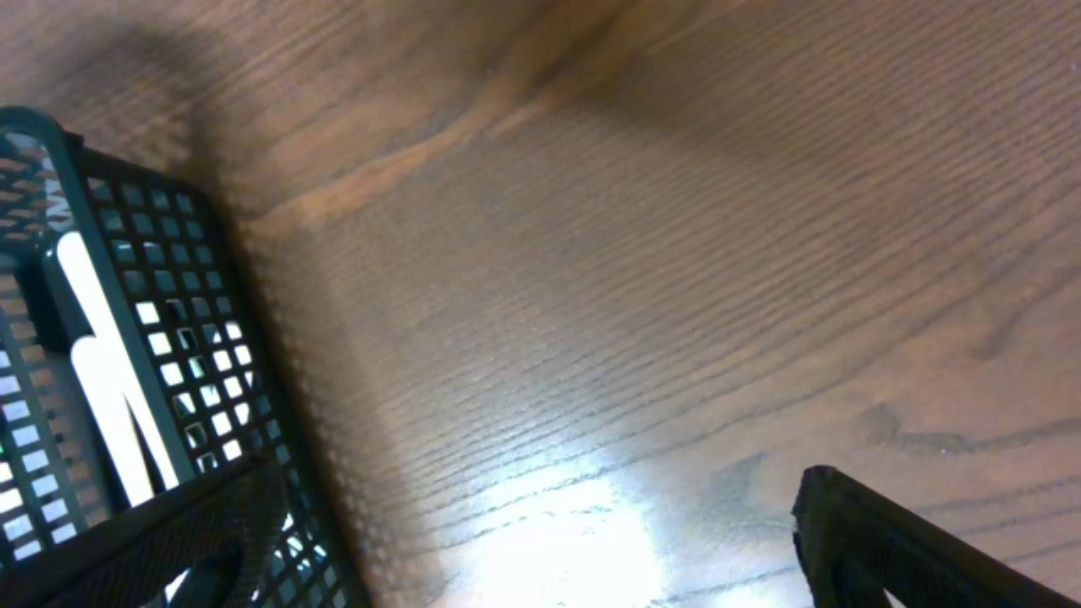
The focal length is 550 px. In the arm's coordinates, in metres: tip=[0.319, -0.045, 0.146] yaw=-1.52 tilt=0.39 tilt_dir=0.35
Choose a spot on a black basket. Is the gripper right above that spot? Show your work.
Black basket: at (73, 191)
Spot straight below the gripper: (579, 359)
Offset right in the picture ≈ -0.170 m
Offset up in the picture ≈ 0.067 m
Picture right, in the arm's axes = (cos(yaw), sin(yaw)) = (cos(-1.52), sin(-1.52)) = (0.051, -0.999)
Picture up, in the arm's axes = (-sin(yaw), cos(yaw)) = (0.999, 0.051)
Move = offset right × picture right + offset up × picture up = -0.170 × (0.051, -0.999) + 0.067 × (0.999, 0.051) = (0.058, 0.173) m
New position = tip + move = (0.319, -0.045) + (0.058, 0.173) = (0.377, 0.128) m
Distance to move = √(0.058² + 0.173²) = 0.182 m
Lined up (within 0.02 m)? 0.182 ≥ 0.02, so no
